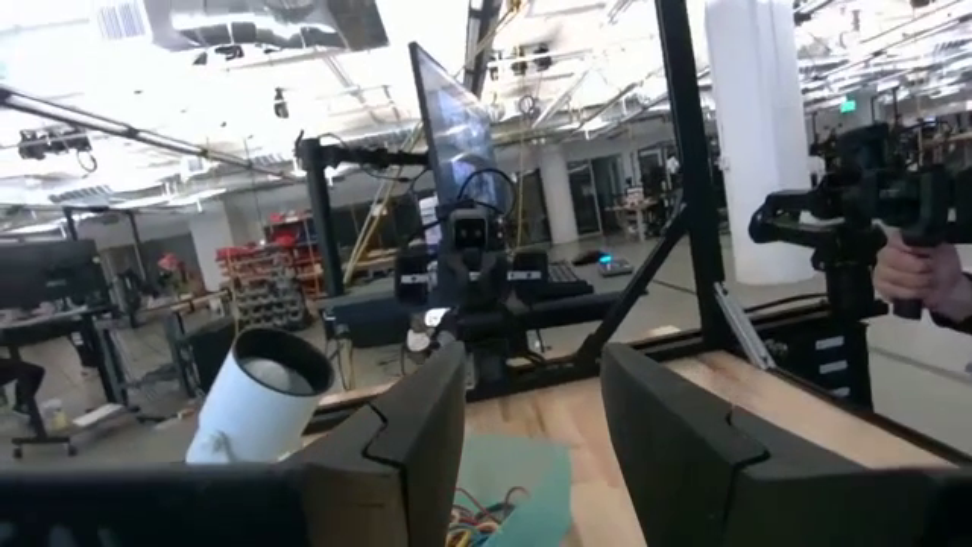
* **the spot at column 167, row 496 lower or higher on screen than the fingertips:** lower
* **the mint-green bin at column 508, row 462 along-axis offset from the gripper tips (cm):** 25.8
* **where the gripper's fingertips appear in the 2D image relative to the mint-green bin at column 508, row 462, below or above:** above
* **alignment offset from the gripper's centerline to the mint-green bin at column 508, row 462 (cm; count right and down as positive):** 0.4, 24.7
